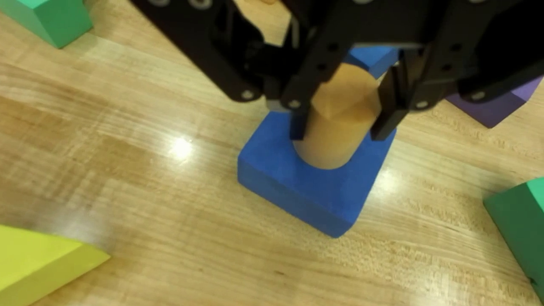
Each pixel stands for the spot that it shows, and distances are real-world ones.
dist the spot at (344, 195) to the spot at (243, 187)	0.073 metres
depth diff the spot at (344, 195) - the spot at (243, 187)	-0.037 metres
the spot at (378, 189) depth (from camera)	0.240 metres
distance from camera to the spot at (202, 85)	0.256 metres
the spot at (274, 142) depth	0.195 metres
